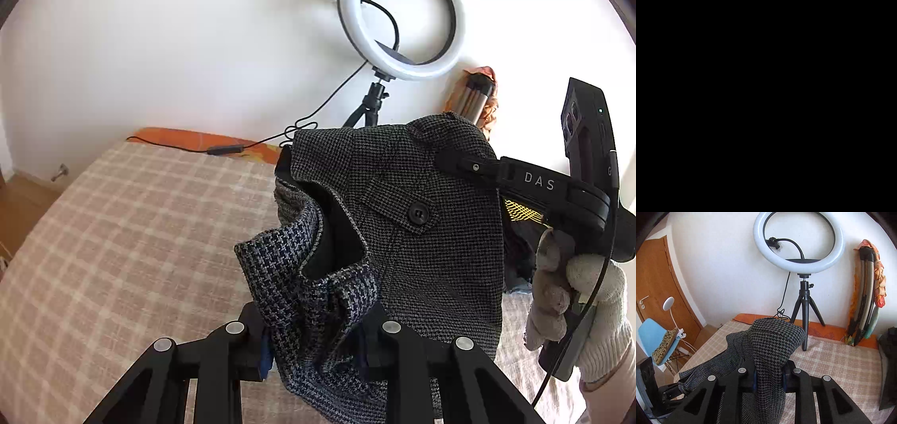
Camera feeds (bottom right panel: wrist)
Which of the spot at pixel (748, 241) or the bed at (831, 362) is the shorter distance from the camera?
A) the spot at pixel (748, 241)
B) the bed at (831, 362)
B) the bed at (831, 362)
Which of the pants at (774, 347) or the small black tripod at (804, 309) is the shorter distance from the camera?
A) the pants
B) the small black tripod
A) the pants
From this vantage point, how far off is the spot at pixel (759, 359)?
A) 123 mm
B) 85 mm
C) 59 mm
B) 85 mm
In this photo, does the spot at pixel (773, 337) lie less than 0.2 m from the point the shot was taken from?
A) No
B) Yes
B) Yes
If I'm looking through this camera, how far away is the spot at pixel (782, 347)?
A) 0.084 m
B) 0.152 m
A) 0.084 m
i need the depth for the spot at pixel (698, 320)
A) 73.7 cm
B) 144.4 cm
B) 144.4 cm
